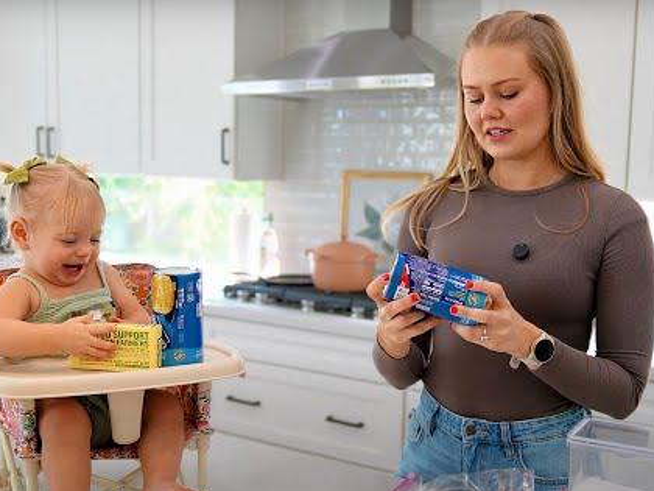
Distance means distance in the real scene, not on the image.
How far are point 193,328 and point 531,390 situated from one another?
0.48 m

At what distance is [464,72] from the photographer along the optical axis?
1192 mm

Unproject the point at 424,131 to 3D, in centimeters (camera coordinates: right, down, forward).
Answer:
(38, -44, 336)

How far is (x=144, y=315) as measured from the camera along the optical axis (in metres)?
1.44

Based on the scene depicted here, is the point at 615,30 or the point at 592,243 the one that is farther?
the point at 615,30

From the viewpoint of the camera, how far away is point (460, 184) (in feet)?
4.29

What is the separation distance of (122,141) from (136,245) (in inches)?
30.6

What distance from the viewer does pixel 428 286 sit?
1.07 meters

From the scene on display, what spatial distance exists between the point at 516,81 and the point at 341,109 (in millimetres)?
2424

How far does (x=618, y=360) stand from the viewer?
116 cm

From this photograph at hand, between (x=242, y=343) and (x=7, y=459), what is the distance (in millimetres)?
1884

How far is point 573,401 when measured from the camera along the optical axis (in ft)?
3.91

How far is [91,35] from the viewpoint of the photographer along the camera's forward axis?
3697mm

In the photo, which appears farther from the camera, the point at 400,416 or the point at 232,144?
the point at 232,144

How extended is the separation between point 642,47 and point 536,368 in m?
1.77

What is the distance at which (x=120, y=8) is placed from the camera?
11.2ft

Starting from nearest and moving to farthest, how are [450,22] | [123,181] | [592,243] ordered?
1. [592,243]
2. [450,22]
3. [123,181]

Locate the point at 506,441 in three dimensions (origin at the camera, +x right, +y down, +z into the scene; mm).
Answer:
(252, 275, 1205)

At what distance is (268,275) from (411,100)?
0.94 meters

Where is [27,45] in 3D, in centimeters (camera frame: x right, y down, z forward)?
(-134, -89, 392)

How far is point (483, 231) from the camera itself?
1.23 meters

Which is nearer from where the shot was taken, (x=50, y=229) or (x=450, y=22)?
(x=50, y=229)

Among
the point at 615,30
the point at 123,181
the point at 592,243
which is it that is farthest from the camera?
the point at 123,181
